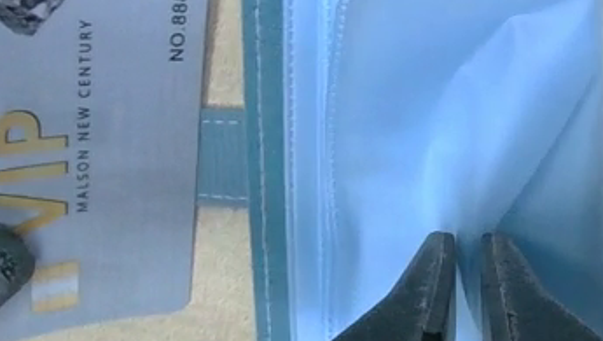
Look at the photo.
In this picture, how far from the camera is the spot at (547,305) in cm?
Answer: 9.8 centimetres.
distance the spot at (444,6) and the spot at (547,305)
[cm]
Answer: 6.0 centimetres.
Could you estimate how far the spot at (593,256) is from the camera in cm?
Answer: 13.9 centimetres.
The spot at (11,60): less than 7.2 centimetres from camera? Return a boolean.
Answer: False
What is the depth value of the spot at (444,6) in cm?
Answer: 13.4 centimetres.
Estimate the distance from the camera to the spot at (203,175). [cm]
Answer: 16.5 centimetres.
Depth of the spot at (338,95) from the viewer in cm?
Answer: 14.6 centimetres.
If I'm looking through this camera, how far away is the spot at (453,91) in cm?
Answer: 14.0 centimetres.
